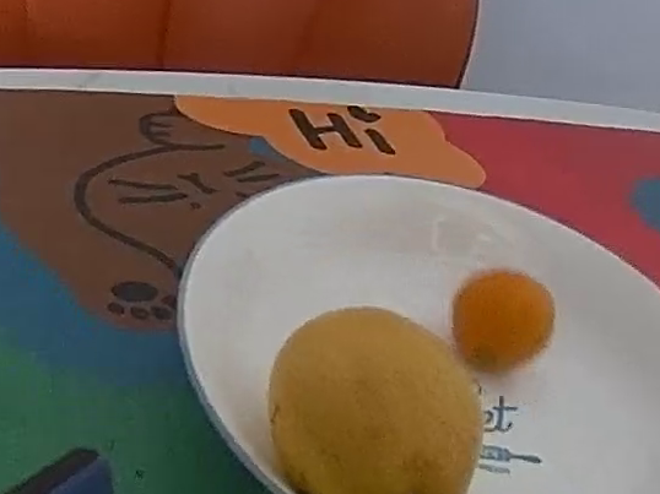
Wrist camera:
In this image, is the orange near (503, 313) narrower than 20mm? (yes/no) No.
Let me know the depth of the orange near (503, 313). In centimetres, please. 33.1
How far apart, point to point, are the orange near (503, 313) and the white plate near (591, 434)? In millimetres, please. 57
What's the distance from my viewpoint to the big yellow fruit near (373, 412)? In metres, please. 0.233
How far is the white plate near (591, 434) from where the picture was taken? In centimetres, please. 33.1
